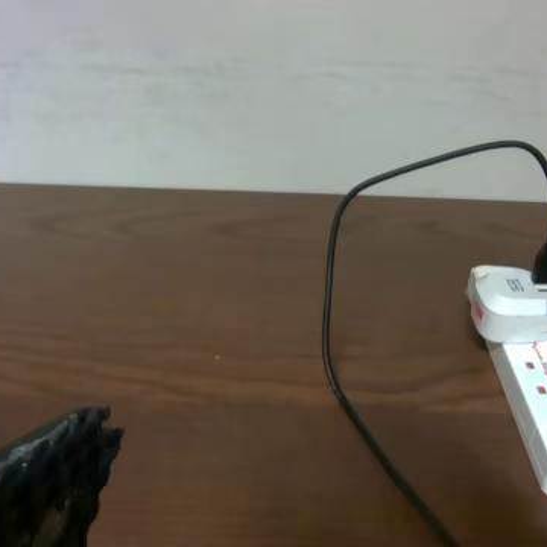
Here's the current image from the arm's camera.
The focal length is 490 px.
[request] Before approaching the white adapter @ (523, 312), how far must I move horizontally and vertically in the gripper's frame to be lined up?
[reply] right by 12.2cm; down by 9.3cm
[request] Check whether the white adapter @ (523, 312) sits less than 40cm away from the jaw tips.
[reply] yes
